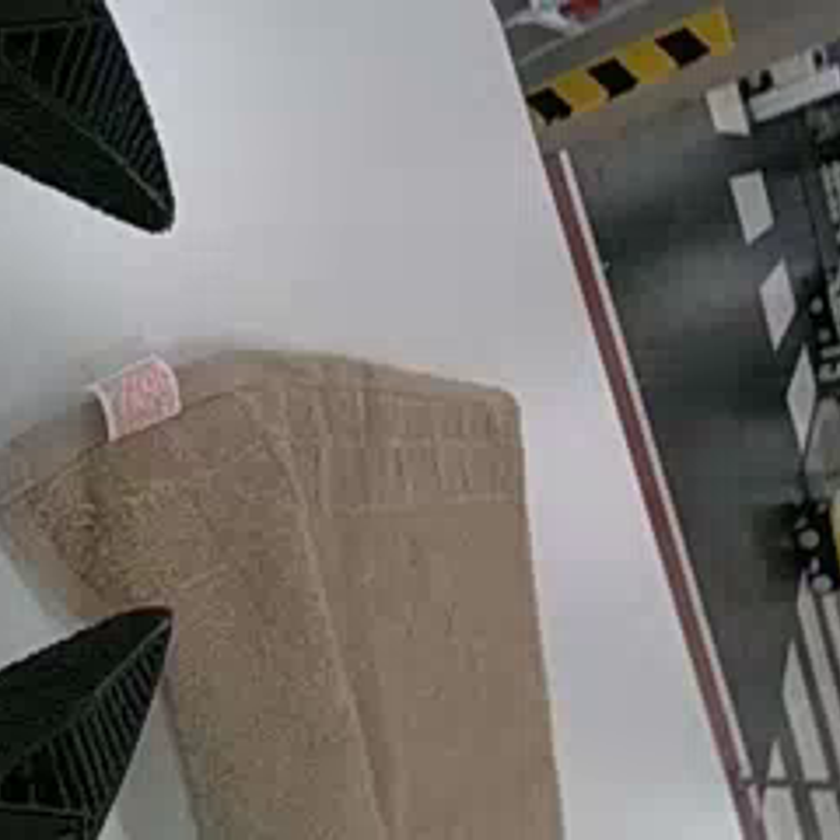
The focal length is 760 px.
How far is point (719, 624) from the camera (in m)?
3.56
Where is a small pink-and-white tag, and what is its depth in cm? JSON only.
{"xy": [134, 393], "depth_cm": 26.9}
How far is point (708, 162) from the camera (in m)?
5.59
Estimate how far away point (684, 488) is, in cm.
353.0
